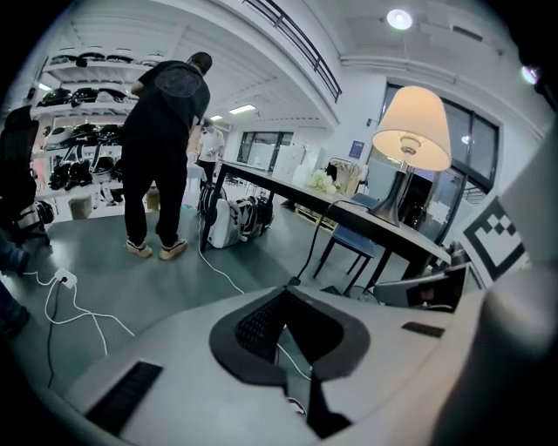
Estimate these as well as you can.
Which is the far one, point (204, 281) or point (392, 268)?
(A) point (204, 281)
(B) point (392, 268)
(B) point (392, 268)
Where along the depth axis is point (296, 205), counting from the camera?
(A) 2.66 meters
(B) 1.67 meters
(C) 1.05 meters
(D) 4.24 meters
(A) 2.66 meters
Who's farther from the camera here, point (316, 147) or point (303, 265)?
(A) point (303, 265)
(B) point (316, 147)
(B) point (316, 147)
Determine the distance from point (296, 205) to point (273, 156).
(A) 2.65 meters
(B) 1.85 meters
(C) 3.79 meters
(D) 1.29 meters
(A) 2.65 meters
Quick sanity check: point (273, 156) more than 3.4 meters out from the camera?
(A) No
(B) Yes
(B) Yes
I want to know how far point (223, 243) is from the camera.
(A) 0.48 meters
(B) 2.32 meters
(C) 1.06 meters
(C) 1.06 meters
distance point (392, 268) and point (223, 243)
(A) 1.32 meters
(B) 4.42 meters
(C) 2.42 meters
(C) 2.42 meters
